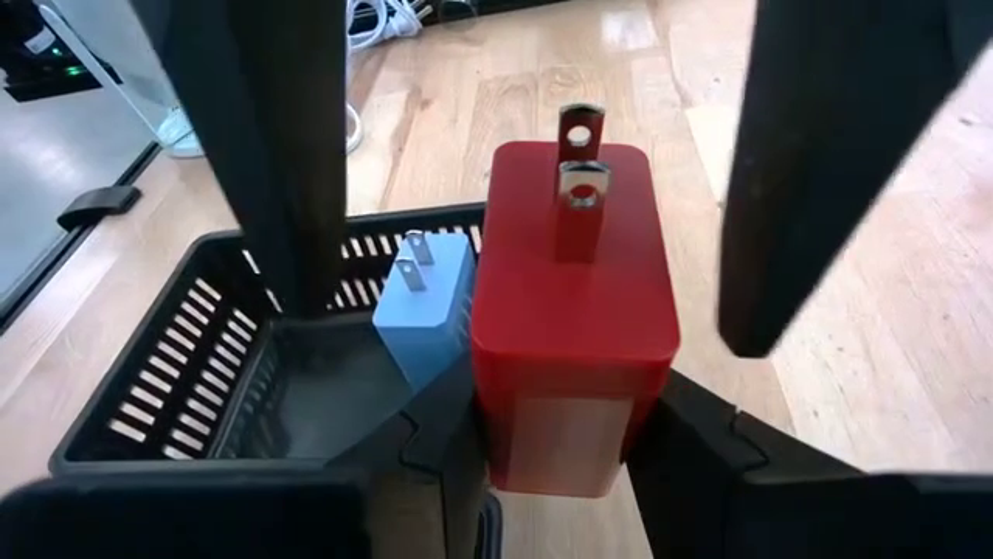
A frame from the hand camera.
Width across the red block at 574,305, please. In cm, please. 2.8cm.
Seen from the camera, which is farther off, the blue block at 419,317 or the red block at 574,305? The blue block.
